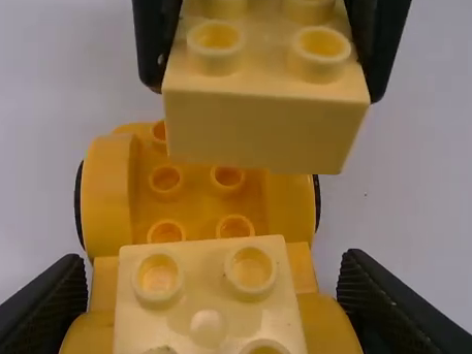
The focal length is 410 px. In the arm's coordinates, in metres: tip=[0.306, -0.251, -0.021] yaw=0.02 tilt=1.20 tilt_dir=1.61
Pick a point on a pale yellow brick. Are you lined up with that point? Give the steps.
Pale yellow brick: pixel (207, 323)
Going straight down, the gripper lands at: (214, 275)
Error right in the picture ≈ 0.001 m
Error up in the picture ≈ -0.017 m
Picture right, in the arm's axes = (cos(yaw), sin(yaw)) = (cos(0.02), sin(0.02)) = (1.000, 0.020)
Picture up, in the arm's axes = (-sin(yaw), cos(yaw)) = (-0.020, 1.000)
Move = error right × picture right + error up × picture up = 0.001 × (1.000, 0.020) + (-0.017) × (-0.020, 1.000) = (0.001, -0.017) m
New position = tip + move = (0.306, -0.251) + (0.001, -0.017) = (0.307, -0.268) m
Length of the move = √(0.001² + (-0.017)²) = 0.017 m
Lined up (within 0.02 m)? 0.017 < 0.02, so yes
